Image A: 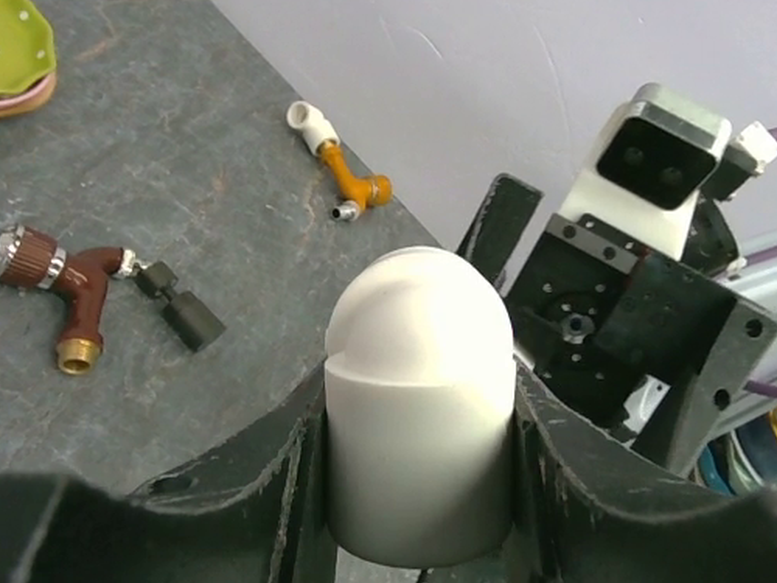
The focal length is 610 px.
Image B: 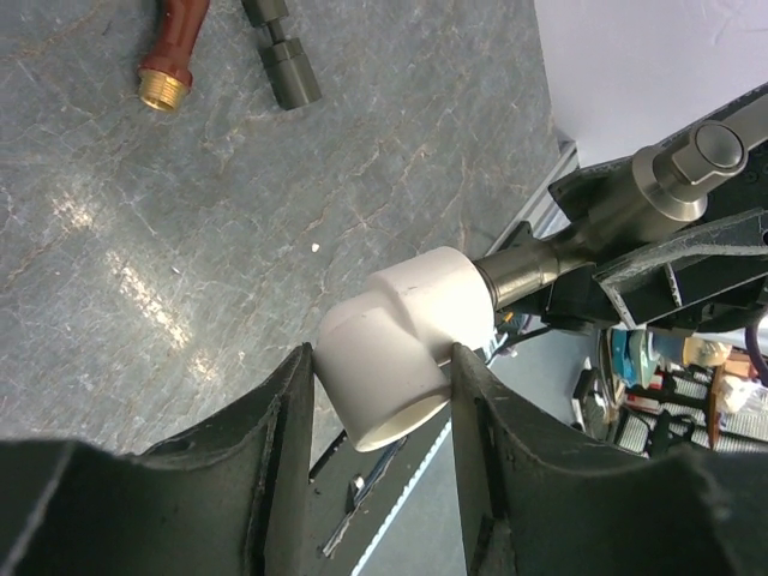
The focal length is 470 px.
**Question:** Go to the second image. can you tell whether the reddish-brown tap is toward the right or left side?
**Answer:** left

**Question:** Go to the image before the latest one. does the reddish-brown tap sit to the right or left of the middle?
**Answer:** left

